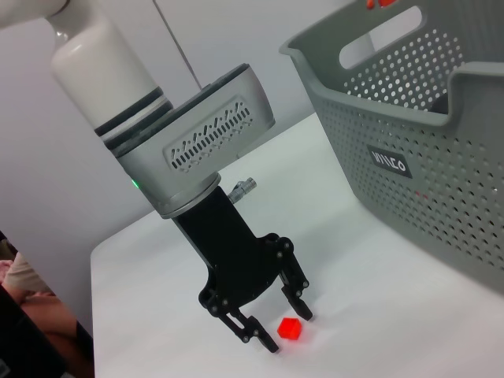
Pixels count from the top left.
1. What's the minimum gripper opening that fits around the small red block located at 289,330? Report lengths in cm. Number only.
2.0
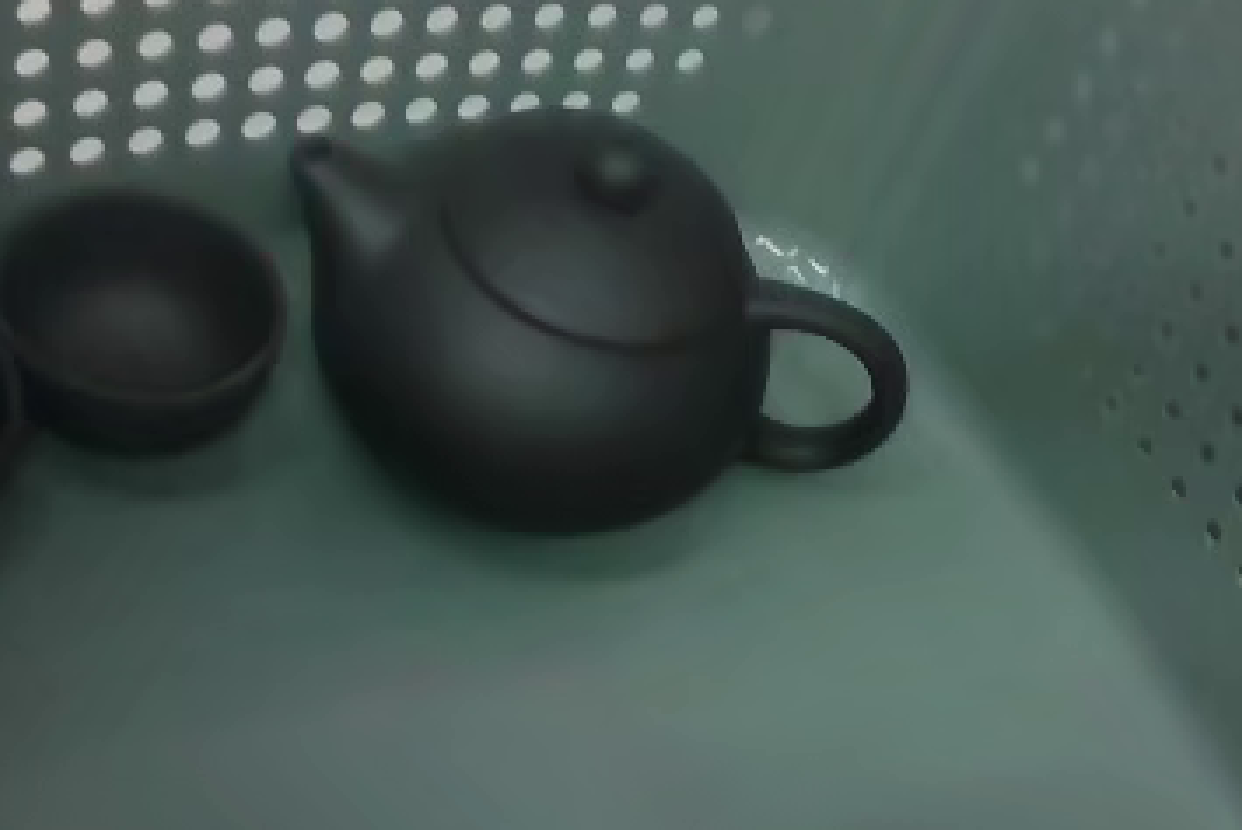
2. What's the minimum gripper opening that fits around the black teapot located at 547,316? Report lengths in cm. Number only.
8.6
